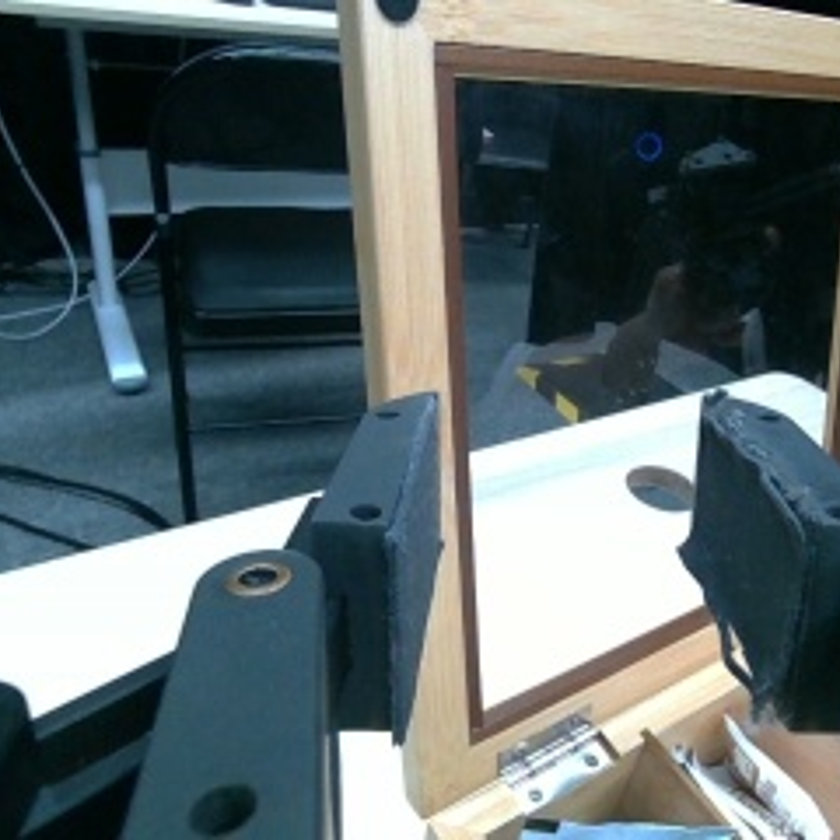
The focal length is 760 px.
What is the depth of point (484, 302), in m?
0.197
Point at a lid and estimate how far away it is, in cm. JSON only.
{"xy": [628, 155], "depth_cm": 21.3}
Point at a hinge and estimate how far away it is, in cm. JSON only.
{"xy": [561, 757], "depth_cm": 24.6}
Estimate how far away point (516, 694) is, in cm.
24.3
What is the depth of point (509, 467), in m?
0.219
